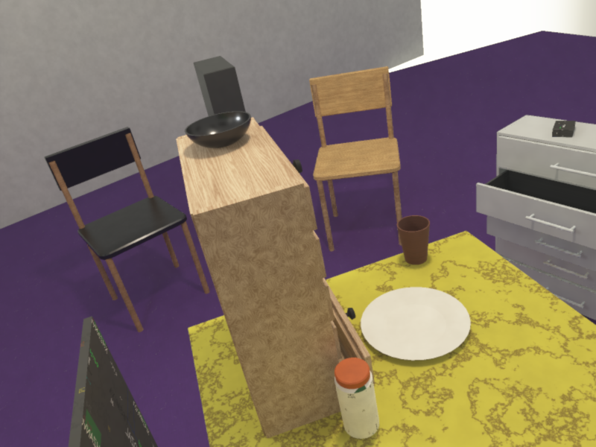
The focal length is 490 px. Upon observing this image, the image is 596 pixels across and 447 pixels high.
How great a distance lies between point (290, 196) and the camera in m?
0.710

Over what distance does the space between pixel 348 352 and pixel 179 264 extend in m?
2.035

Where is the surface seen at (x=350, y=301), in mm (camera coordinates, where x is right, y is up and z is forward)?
(129, -192, 1213)

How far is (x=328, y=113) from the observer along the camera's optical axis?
272.2 centimetres

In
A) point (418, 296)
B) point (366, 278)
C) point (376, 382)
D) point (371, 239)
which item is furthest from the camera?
point (371, 239)

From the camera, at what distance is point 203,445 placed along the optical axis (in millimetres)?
1772

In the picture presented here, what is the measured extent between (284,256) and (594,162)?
1390mm

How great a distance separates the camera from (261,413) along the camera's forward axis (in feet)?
2.898

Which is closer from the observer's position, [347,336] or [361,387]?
[361,387]

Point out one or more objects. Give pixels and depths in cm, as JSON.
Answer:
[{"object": "cup", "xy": [415, 239], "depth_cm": 124.1}, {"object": "bowl", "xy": [219, 126], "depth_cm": 96.7}, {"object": "jar", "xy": [357, 398], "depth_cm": 82.2}, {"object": "plate", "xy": [415, 323], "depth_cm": 109.9}]

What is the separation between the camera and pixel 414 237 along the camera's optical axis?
1.237 metres

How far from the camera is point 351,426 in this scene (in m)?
0.864

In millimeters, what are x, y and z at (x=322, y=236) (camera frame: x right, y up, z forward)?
(141, -76, 2867)

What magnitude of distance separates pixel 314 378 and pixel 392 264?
51.1 centimetres

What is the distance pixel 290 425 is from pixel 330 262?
172.2 centimetres

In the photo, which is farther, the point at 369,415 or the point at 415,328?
the point at 415,328

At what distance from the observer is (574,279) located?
75.69 inches

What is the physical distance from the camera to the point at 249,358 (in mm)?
821
